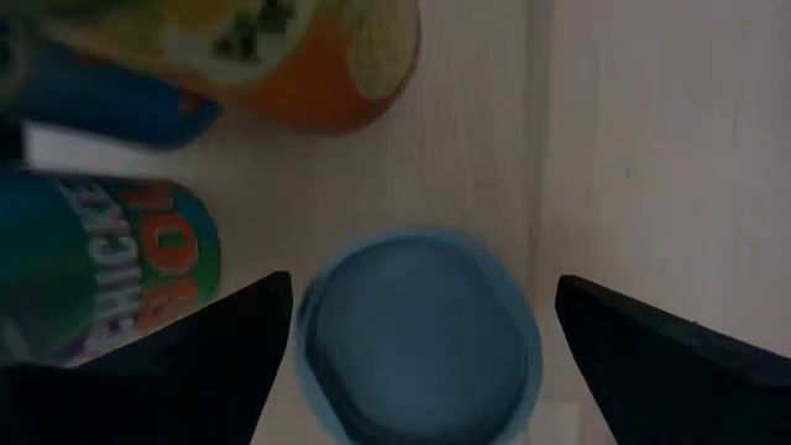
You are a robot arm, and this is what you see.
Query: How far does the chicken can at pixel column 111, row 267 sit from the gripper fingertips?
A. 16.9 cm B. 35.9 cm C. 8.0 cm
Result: C
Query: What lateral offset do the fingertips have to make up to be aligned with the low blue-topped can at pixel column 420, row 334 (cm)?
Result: left: 0.4 cm
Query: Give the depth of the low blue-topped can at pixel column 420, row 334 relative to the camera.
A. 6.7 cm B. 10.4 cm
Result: B
